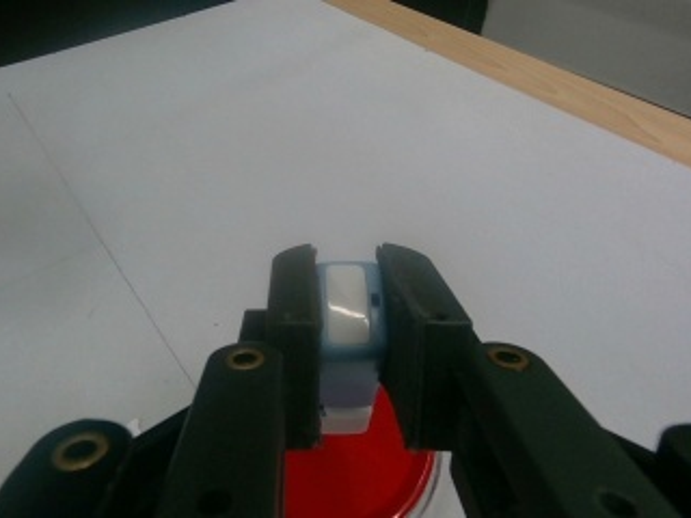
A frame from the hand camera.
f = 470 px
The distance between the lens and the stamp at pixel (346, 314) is 9.0 centimetres.
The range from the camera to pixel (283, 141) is 30.0 centimetres.
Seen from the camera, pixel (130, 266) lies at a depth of 22.4 centimetres.
